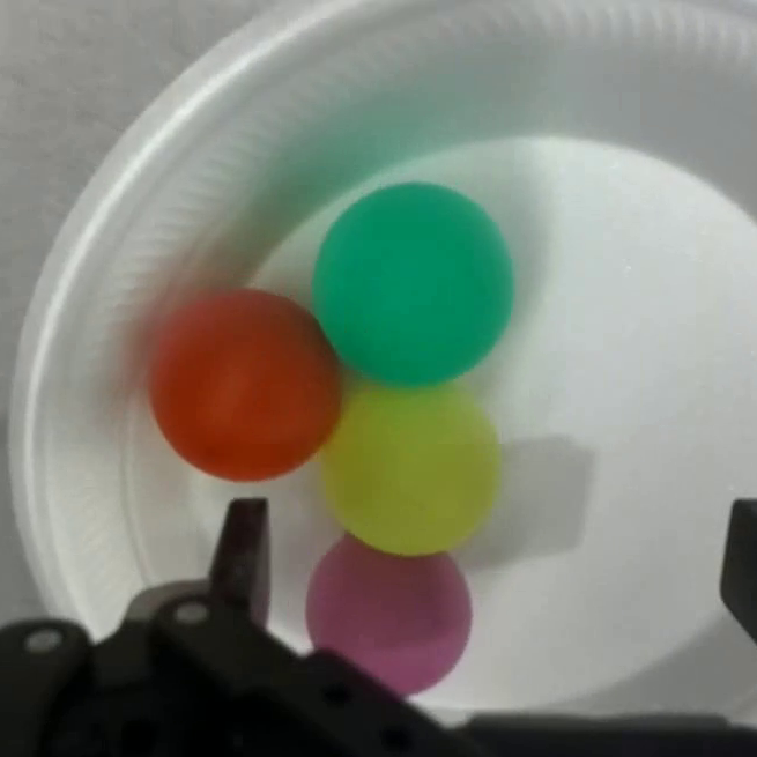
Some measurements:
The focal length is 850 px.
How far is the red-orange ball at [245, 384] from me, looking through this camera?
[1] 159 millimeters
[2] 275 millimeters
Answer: [1] 159 millimeters
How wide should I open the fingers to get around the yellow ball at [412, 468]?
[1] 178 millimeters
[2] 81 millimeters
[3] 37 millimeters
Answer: [3] 37 millimeters
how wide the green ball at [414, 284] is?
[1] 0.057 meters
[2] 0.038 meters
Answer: [2] 0.038 meters
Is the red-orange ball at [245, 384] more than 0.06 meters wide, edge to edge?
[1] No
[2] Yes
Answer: [1] No
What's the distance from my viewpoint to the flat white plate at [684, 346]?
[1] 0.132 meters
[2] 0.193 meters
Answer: [2] 0.193 meters
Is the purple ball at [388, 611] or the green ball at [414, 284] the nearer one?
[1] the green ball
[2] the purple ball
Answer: [1] the green ball
